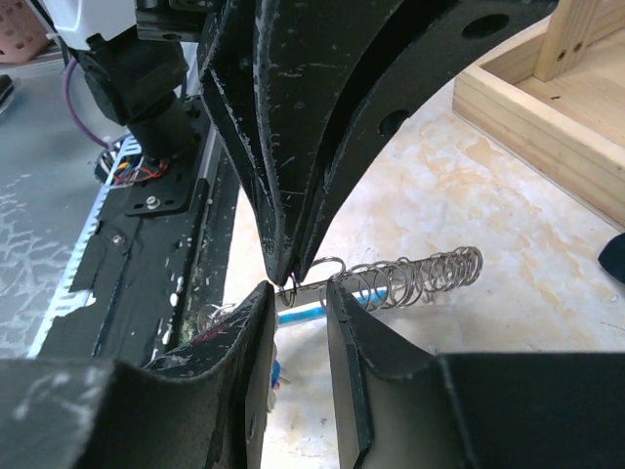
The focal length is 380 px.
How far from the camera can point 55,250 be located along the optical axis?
39.0cm

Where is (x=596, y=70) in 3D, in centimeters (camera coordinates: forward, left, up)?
(39.1, -29.3, 17.2)

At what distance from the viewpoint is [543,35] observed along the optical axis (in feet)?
1.22

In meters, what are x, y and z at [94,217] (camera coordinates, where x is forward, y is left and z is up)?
(0.408, 0.234, 0.022)

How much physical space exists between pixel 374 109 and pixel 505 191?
0.948 feet

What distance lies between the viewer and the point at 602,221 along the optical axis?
298 mm

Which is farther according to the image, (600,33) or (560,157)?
(600,33)

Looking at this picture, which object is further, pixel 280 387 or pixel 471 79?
pixel 471 79

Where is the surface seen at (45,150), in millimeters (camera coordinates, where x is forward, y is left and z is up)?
(505, 356, 116)

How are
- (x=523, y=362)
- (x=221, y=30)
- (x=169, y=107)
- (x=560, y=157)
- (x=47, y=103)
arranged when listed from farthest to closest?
1. (x=47, y=103)
2. (x=169, y=107)
3. (x=560, y=157)
4. (x=221, y=30)
5. (x=523, y=362)

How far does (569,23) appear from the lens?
0.36 meters

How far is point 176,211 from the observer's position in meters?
0.39

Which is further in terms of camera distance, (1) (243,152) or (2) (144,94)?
(2) (144,94)

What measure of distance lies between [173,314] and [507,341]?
25.9cm

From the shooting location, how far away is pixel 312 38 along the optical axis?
0.204ft

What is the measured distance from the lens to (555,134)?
299mm

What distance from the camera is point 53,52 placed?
0.69 m

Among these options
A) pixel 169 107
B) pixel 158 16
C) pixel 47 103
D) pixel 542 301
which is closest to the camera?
pixel 158 16

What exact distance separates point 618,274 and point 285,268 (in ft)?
0.82

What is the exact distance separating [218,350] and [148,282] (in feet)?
0.97

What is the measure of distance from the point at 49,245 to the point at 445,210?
0.40 m

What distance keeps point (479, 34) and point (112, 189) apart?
44.2 cm

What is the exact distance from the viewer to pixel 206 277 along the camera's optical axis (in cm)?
36.1
